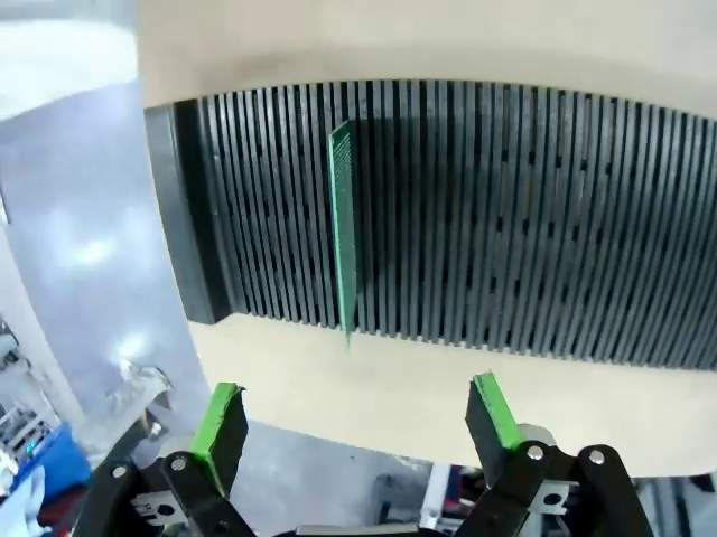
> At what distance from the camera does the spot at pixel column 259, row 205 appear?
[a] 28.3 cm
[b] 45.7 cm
a
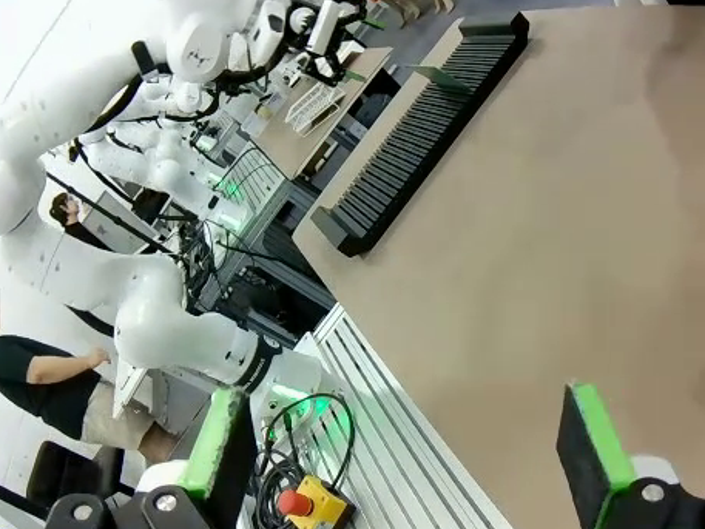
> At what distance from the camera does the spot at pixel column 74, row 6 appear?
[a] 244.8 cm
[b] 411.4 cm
b
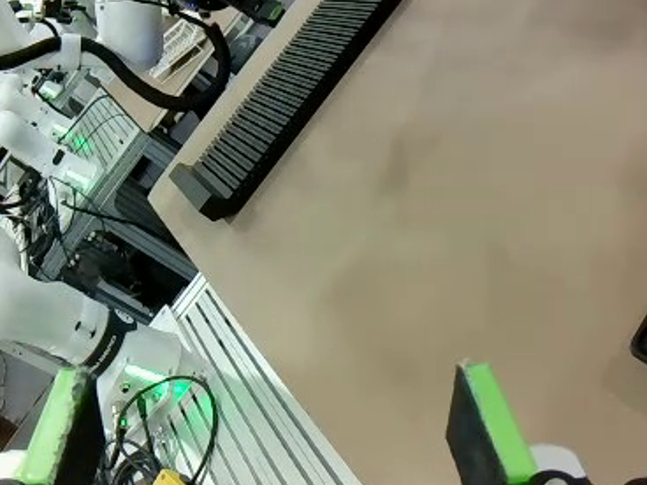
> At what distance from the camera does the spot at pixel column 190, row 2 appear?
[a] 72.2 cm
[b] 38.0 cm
a
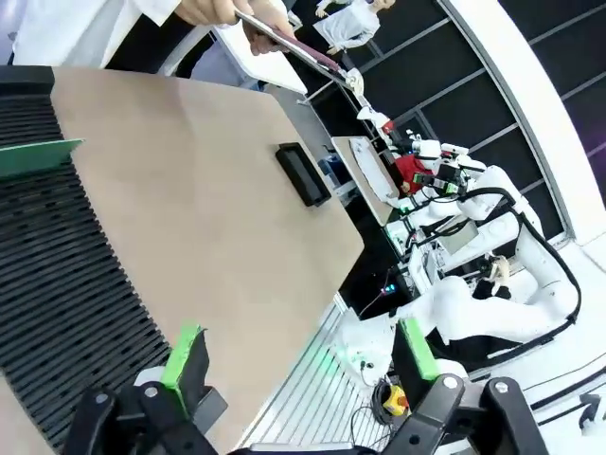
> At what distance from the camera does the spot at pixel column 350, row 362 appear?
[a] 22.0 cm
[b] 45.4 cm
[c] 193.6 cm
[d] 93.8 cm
d
